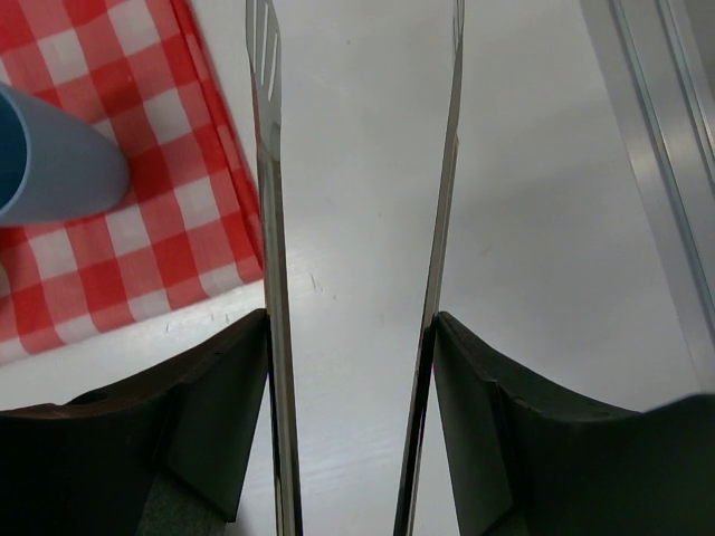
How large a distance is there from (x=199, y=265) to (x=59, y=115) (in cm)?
11.8

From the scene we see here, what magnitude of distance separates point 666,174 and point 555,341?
5.46 inches

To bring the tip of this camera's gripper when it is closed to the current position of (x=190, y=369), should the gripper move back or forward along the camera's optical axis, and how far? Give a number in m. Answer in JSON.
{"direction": "back", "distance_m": 0.056}

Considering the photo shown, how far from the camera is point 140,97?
0.30 meters

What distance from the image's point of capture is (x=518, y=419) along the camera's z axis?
0.07 metres

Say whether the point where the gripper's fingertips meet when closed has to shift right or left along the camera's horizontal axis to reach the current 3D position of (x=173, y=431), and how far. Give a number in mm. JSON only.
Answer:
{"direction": "left", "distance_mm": 28}

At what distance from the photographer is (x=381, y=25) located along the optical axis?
0.30 m

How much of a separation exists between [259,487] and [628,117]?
0.38 m

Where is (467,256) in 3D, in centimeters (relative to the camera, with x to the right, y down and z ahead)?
(7.0, -0.6, 30.6)

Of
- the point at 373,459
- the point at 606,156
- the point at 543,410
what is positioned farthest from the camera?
the point at 373,459

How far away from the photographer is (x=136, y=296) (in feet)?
1.02

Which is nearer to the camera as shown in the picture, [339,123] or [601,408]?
[601,408]

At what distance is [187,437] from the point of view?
8.2cm

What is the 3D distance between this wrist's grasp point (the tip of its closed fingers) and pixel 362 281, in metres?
0.16

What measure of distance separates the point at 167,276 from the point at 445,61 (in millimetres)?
243

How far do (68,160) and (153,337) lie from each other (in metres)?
0.14

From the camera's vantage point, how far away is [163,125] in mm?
304

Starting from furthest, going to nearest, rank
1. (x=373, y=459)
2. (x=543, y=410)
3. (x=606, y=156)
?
(x=373, y=459) → (x=606, y=156) → (x=543, y=410)

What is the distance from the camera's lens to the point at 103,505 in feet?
0.20

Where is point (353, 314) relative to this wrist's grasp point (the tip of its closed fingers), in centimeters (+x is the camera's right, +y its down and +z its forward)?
(-0.4, 1.6, 16.5)

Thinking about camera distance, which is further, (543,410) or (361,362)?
(361,362)

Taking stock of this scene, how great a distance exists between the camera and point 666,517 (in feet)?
0.12

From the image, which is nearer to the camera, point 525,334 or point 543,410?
point 543,410

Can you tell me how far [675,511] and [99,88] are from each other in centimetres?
37.4

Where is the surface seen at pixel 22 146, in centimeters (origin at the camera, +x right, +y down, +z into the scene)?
(-21.0, -7.2, 26.4)

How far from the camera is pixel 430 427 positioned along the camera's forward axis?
0.32 metres

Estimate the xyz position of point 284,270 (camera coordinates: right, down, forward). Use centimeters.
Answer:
(-6.0, 0.4, 31.6)
